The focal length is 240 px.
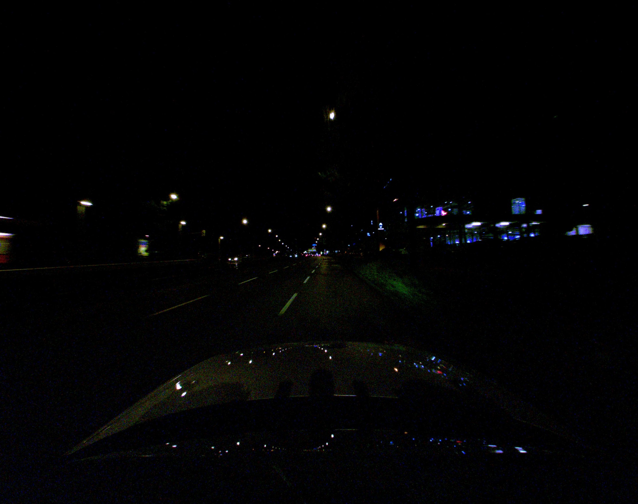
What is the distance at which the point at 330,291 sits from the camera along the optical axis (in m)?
8.95

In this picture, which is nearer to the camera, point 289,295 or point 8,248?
point 289,295

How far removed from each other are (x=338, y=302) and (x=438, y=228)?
47.9 meters

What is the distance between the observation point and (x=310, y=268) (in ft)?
71.6

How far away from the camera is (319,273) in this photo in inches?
654

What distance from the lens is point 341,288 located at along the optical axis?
32.3ft

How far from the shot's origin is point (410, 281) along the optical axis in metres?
7.77

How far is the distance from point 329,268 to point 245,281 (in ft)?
33.9

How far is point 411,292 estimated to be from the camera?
6409 mm

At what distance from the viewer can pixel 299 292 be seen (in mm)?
9061

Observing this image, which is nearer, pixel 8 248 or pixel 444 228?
pixel 8 248

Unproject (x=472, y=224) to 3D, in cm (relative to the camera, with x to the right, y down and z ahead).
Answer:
(2742, -478, 4403)

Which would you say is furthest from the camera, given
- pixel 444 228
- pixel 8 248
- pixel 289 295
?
pixel 444 228

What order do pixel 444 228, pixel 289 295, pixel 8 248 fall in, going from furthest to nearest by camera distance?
pixel 444 228 → pixel 8 248 → pixel 289 295

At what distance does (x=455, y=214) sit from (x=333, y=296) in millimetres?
35414

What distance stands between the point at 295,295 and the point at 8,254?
51.5 feet

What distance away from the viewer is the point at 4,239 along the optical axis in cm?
1208

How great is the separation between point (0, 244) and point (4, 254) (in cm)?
53

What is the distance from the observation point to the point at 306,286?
1072 cm

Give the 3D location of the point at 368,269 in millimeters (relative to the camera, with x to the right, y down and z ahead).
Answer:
(2484, 1059, 13282)

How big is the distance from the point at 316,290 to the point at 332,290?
64 cm

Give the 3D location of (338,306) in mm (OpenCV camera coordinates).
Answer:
(402, 1519, 6580)
